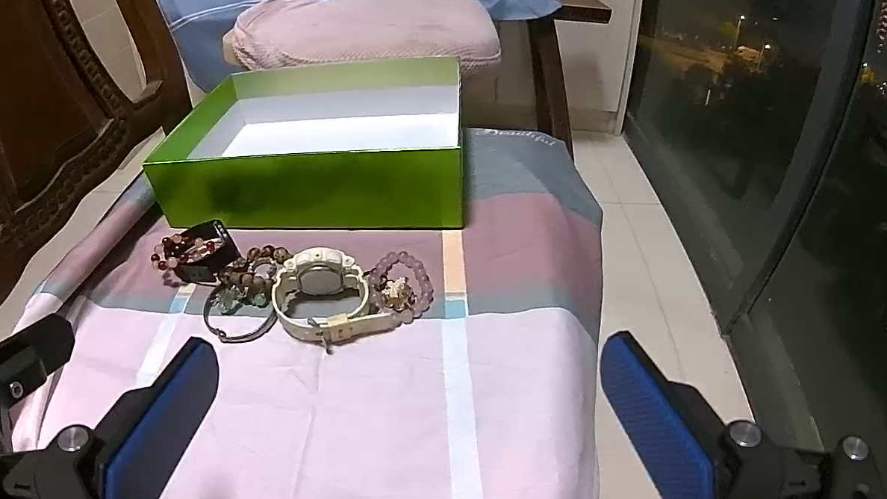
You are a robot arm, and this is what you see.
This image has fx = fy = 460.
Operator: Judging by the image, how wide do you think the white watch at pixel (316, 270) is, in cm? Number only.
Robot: 6.2
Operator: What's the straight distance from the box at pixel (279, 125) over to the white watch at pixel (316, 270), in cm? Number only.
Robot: 29.0
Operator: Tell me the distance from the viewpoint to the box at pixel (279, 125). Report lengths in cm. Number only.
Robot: 53.0
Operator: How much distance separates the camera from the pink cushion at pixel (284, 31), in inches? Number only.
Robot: 23.5
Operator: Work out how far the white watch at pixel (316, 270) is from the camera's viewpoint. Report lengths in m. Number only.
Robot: 0.296
